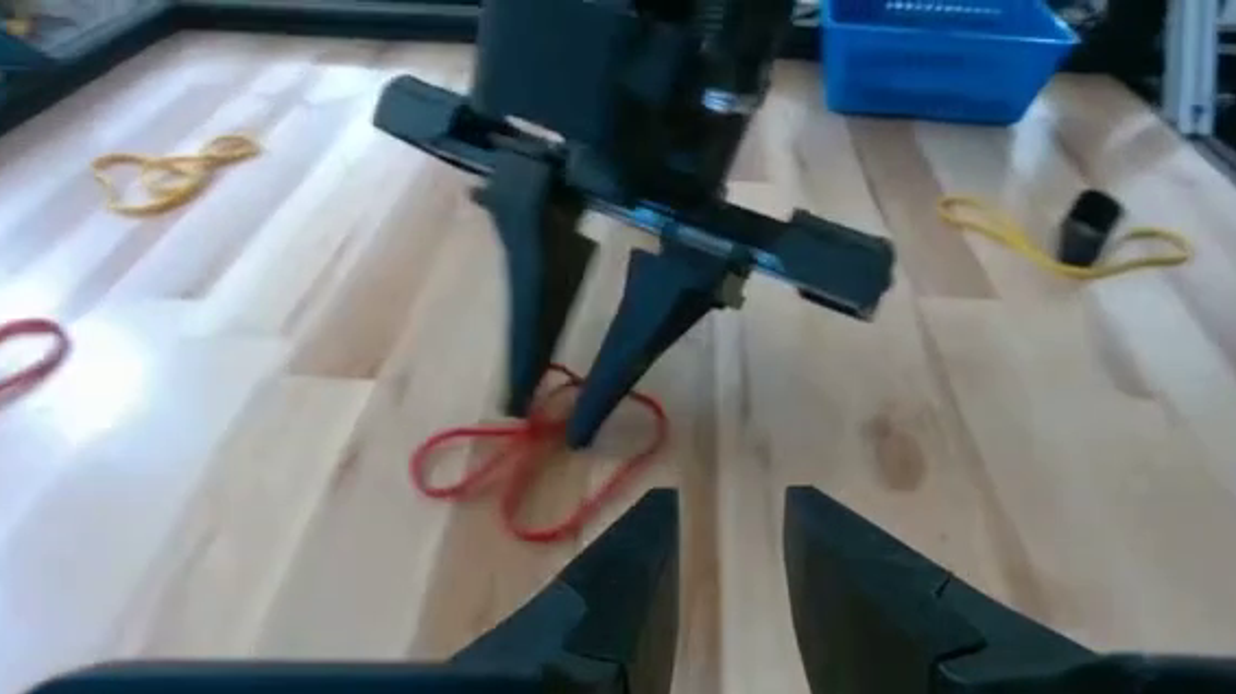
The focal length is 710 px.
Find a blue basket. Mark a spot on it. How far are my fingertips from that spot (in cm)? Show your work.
Where the fingertips would meet: pixel (740, 523), depth ~ 11.0 cm
Blue basket: pixel (948, 62), depth ~ 43.3 cm
Forward = object depth - fingertip depth = 43.3 - 11.0 = 32.3 cm
Right of the fingertips ~ 15.9 cm
Down from the fingertips ~ -22.7 cm
Total distance = sqrt(forward**2 + right**2 + down**2) = sqrt(32.3**2 + 15.9**2 + (-22.7)**2) = 42.6 cm
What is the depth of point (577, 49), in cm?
16.2
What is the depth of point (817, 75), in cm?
51.7
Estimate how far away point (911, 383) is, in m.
0.28
